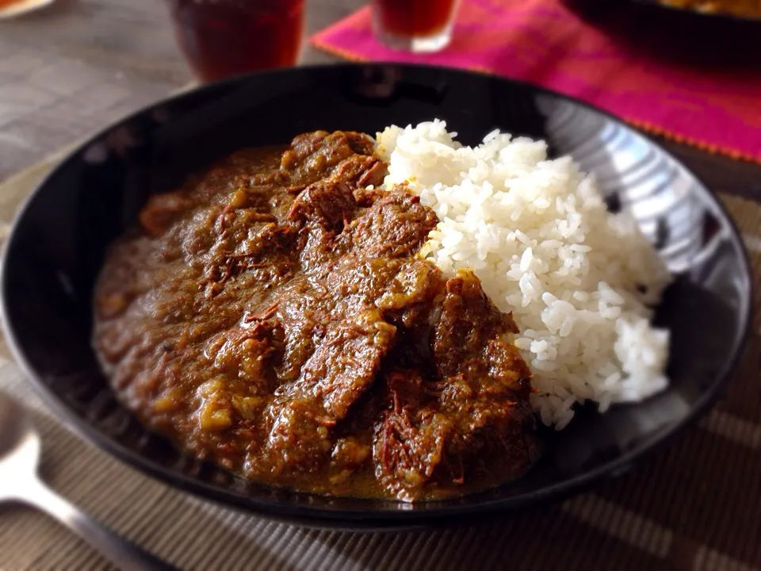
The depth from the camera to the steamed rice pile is 0.31 meters.
